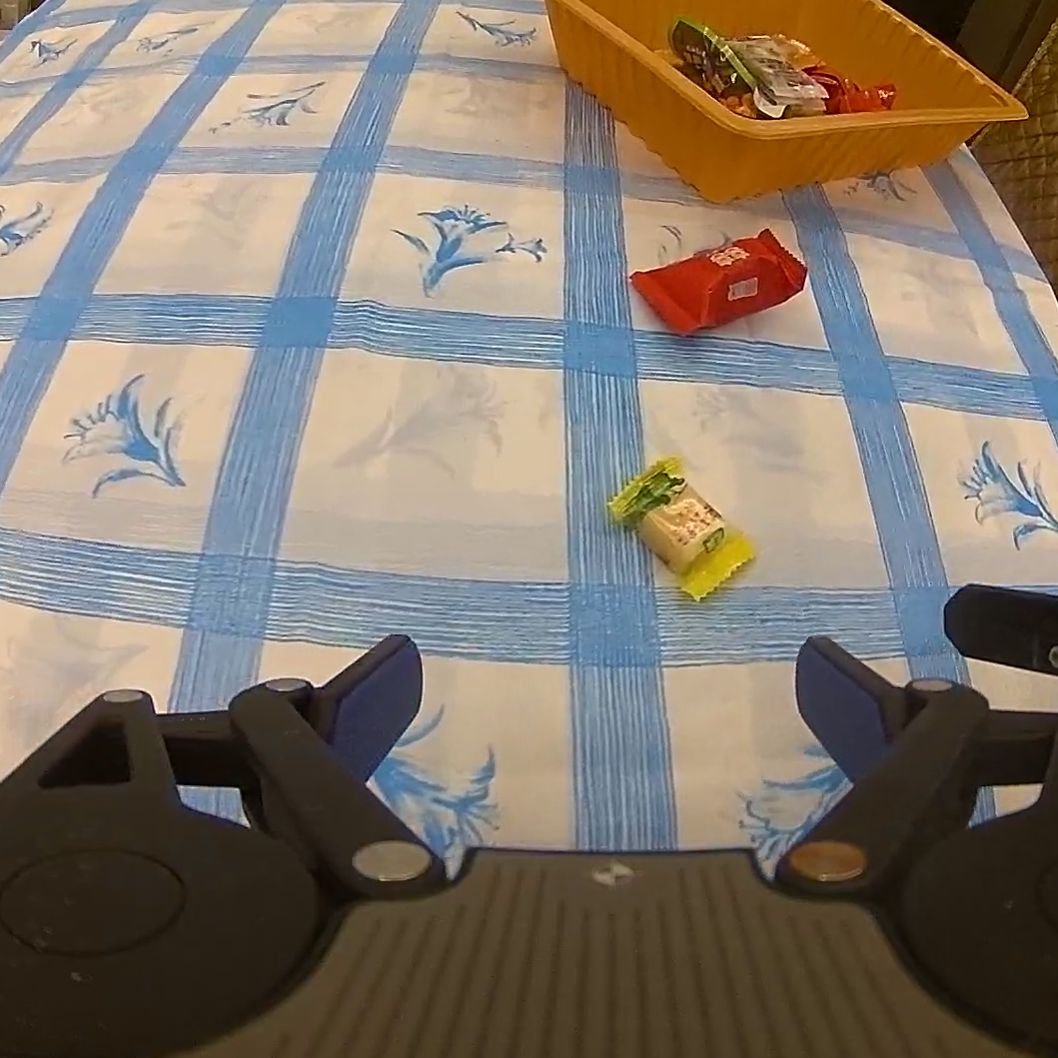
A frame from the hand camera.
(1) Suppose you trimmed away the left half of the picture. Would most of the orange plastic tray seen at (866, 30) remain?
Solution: Yes.
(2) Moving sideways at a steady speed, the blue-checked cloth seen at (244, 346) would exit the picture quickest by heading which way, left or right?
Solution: Left.
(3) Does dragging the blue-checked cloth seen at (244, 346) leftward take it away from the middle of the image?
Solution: Yes.
